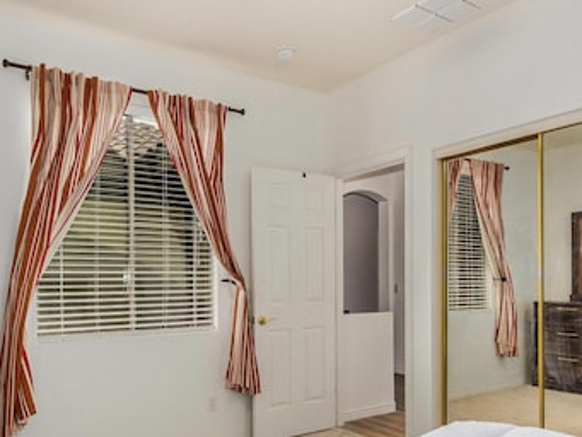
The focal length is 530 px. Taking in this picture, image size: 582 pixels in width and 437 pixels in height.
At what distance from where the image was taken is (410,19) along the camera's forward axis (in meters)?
3.17

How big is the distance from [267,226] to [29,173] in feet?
5.55

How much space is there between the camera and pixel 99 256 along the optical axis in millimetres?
3341

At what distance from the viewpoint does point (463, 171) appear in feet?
11.9

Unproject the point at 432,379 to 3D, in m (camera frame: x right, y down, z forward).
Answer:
(0.96, 1.11, 3.56)

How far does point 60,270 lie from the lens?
10.5 feet

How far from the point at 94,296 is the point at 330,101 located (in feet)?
8.47

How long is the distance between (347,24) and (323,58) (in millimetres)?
517

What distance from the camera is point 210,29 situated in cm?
345

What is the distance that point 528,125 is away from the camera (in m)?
3.22

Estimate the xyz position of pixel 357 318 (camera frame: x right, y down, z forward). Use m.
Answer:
(0.60, 0.93, 4.81)

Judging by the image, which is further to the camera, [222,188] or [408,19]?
[222,188]

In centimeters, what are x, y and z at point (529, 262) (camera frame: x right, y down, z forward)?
(142, 27, 323)

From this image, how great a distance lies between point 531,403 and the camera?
312 cm

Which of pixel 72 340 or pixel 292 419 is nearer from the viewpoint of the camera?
pixel 72 340

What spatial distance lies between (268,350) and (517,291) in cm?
176

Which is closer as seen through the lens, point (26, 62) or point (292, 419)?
point (26, 62)

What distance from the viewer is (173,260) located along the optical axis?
3.67 metres

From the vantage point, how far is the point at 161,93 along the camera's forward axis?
11.9 ft

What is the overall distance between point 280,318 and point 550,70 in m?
2.37

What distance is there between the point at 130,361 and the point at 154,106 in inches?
67.5
